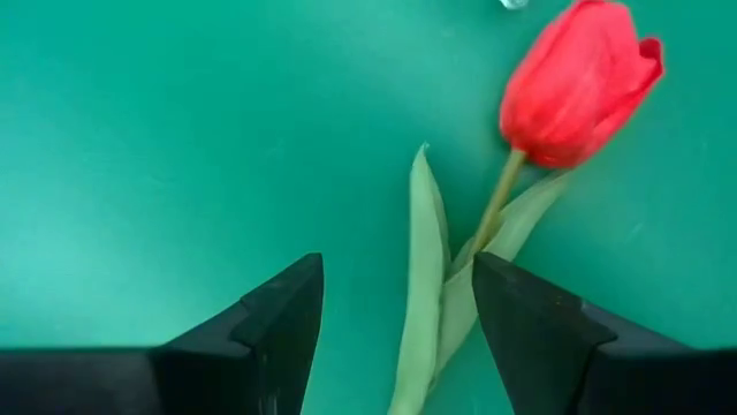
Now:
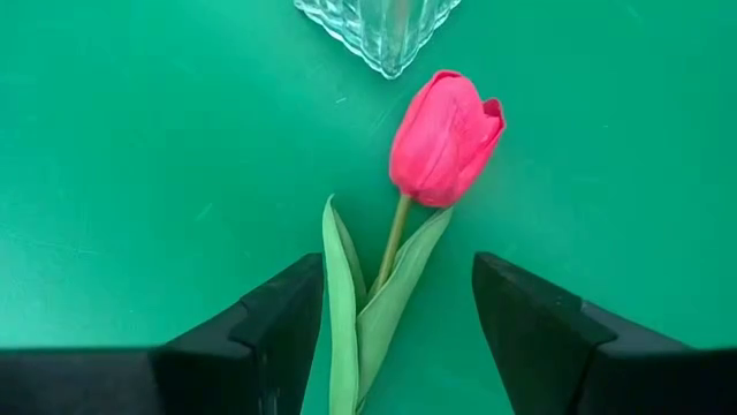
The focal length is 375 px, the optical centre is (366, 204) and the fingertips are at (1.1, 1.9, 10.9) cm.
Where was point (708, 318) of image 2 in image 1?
out of view
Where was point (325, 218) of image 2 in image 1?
[414, 170]
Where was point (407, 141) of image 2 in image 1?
[534, 81]
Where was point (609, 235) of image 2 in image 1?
out of view
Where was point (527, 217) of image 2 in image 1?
[666, 192]
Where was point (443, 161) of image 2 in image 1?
[583, 110]
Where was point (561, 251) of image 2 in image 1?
[702, 237]
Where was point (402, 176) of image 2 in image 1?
[522, 126]
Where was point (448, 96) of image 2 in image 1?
[597, 27]
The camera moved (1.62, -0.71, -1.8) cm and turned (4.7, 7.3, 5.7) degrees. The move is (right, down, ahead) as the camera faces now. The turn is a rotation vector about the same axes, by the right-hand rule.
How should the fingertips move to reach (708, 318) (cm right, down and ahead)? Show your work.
Match in image 1: out of view, so can't triangulate
Estimated depth ≈ 14.4 cm
Right of the camera ≈ 13.3 cm
Down from the camera ≈ 4.4 cm
Offset = (right, down, depth) - fingertips = (13.3, 4.4, 14.4) - (1.1, 1.9, 10.9) = (12.2, 2.5, 3.5) cm
Between the fingers? no
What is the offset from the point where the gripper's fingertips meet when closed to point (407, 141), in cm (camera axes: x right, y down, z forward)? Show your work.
Match in image 1: (534, 81)
Lens distortion: small
With the camera's turn undone = (534, 81) rotated by (-4.7, -7.3, -5.7) degrees = (466, 106)
Shift in x = 466 - 407 = 59 px
Pixels from centre = 466 - 366 = 100 px
Depth = (focal length * move right - pixels from centre * move ahead) / shift = (375 * 1.62 - 100 * (-1.8)) / 59 = (607.5 - (-180)) / 59 = 787.5 / 59 = 13.3 cm
Right of the camera = (x - centre x) * depth / focal length = (407 - 366) * 13.3 / 375 = 1.5 cm
Down from the camera = (y - centre y) * depth / focal length = (141 - 204) * 13.3 / 375 = -2.2 cm
Offset = (right, down, depth) - fingertips = (1.5, -2.2, 13.3) - (1.1, 1.9, 10.9) = (0.4, -4.1, 2.4) cm
Between the fingers? no
